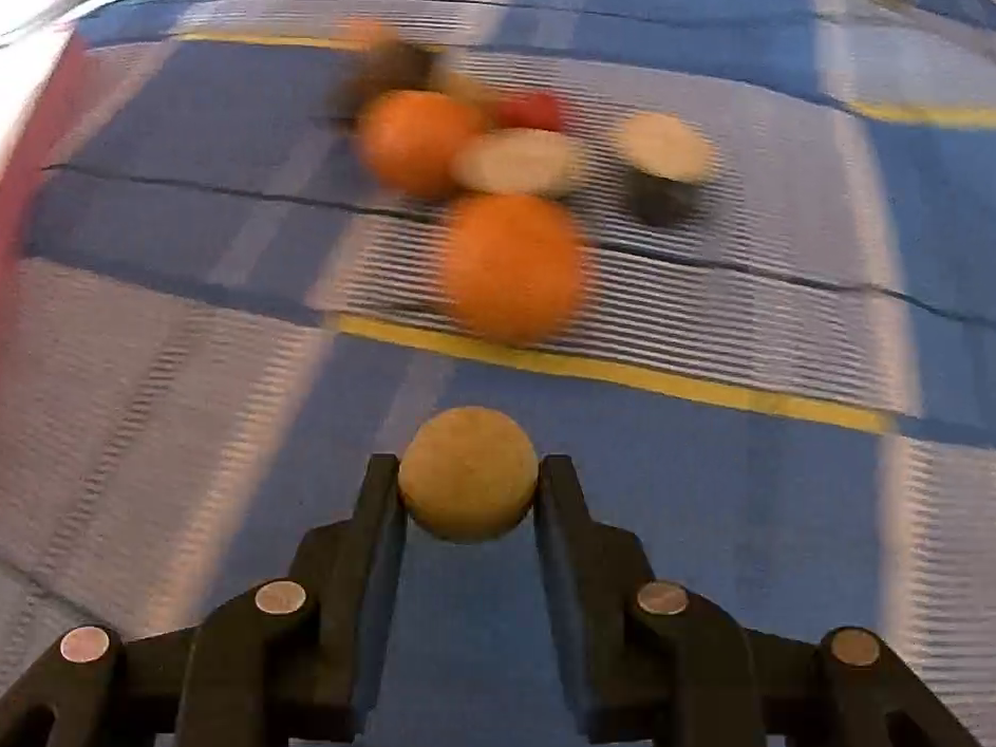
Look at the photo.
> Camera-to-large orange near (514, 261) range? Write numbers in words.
One hundred fifty-eight millimetres
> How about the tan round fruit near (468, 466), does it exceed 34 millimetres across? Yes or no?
No
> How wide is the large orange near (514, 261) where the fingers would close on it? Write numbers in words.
Thirty-seven millimetres
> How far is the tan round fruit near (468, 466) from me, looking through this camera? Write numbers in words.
One hundred six millimetres
